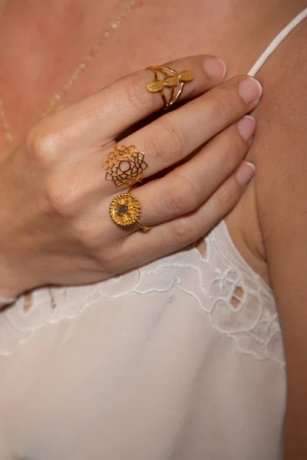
> From the gold ring near <168, 83>, how far is the spot at pixel <119, 284>? No need to be exact.
~100 millimeters
> what depth is the spot at pixel <227, 243> at
No need to be exact.
It's 351 millimeters away.
> Depth estimate for the spot at pixel <232, 356>, please. No need to be exact.
About 364 millimeters.
> What distance separates the spot at pixel <227, 243> from the spot at pixel <245, 164>? No need to be exact.
~39 millimeters
> From where this photo was taken, how far away is the spot at pixel <119, 284>? No need to be exact.
I'd estimate 358 millimeters.
> Say whether the gold ring near <168, 83> is located less than 500 millimeters from the camera that shot this. Answer yes or no.
yes
> Please tell me the depth of the spot at pixel <245, 164> as seen from the camera. No need to be exact.
Approximately 342 millimeters.
